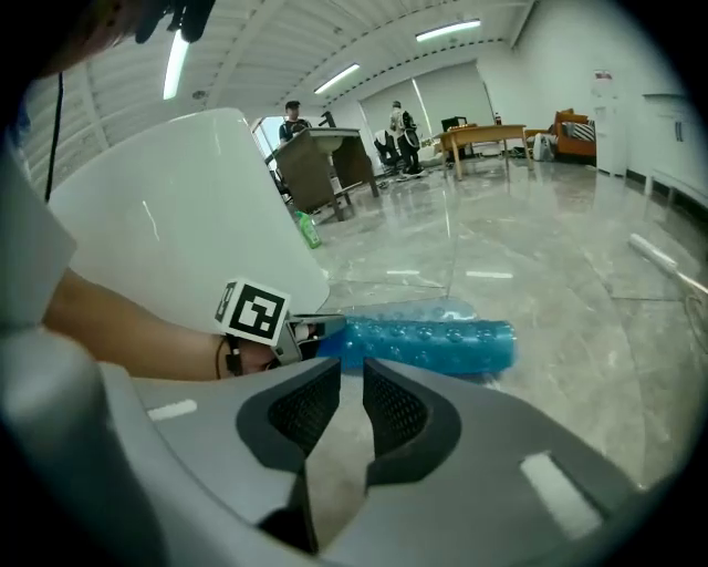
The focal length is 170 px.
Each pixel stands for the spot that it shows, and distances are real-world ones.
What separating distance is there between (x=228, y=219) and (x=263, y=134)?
5.477 m

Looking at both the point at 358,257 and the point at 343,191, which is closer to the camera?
the point at 358,257

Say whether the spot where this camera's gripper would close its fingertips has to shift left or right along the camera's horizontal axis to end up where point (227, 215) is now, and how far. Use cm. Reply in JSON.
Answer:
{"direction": "left", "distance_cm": 25.1}

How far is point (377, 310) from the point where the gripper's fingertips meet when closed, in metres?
0.301

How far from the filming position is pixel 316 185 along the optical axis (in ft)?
4.069

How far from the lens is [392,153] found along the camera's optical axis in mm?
3507

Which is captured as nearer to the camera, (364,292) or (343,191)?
(364,292)

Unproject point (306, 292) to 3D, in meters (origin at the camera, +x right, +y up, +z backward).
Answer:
(-0.129, -0.038, -0.462)

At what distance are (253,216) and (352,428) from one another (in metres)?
0.450

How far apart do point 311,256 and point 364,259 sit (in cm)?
22.5

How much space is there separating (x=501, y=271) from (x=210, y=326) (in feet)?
2.170

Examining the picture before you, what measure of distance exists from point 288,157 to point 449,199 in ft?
4.218

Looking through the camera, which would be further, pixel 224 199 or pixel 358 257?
pixel 358 257

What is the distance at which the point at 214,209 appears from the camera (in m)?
0.261

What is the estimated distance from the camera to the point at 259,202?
13.24 inches

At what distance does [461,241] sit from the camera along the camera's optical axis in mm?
491

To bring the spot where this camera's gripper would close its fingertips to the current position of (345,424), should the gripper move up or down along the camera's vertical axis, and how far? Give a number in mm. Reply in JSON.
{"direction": "down", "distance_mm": 178}

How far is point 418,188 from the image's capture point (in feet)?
4.612

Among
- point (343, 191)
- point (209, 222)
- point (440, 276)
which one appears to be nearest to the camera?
point (209, 222)

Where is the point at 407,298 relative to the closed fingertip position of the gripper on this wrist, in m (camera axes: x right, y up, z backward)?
(0.141, 0.006, -0.287)

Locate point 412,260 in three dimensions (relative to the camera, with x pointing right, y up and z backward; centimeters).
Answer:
(19.0, 5.9, -51.5)

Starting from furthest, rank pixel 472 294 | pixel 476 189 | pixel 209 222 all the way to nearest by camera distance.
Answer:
pixel 476 189 > pixel 472 294 > pixel 209 222

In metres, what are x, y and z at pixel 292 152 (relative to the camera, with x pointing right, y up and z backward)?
(-0.484, 1.025, -1.114)

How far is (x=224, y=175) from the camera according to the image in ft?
0.866

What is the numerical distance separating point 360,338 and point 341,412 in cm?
13.3

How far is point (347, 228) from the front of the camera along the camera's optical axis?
1078mm

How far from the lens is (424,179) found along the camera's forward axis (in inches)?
69.29
